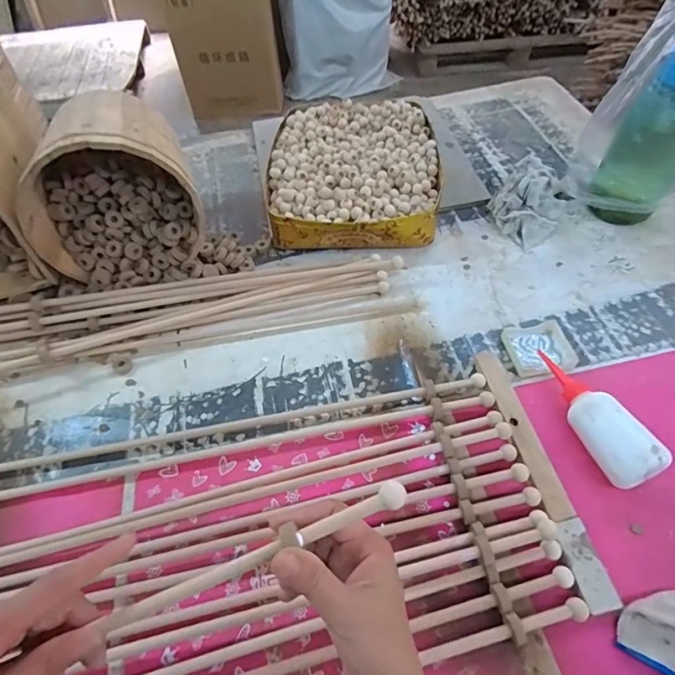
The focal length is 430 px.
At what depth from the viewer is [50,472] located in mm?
514

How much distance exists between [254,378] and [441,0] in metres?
2.20

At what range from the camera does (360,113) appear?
84.1 cm

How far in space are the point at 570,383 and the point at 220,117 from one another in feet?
6.81

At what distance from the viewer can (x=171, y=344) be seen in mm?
623

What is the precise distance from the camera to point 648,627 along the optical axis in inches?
15.59

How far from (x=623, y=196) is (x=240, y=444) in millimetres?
669

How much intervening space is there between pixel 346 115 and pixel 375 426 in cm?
62.2

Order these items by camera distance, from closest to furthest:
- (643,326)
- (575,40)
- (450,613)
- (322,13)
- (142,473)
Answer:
(450,613) < (142,473) < (643,326) < (322,13) < (575,40)

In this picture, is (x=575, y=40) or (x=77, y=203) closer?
(x=77, y=203)

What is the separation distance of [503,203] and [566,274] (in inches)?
6.05

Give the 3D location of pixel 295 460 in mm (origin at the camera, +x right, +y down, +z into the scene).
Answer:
(-50, 146, 516)

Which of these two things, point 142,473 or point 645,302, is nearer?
point 142,473

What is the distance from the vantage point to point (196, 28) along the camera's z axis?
178.2 cm

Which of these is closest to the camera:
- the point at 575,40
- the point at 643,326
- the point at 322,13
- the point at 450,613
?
the point at 450,613

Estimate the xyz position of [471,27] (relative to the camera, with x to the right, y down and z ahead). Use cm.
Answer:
(65.6, -151.6, 211.7)

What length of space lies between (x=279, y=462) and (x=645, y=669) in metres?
0.39

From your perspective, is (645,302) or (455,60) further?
(455,60)

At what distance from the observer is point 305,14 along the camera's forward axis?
182.7 centimetres

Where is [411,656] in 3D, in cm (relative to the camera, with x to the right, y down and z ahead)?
(4.8, 20.5, 27.9)

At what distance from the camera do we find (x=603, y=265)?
0.67m

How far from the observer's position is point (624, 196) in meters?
0.66

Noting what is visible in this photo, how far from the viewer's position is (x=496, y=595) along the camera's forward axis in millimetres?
408
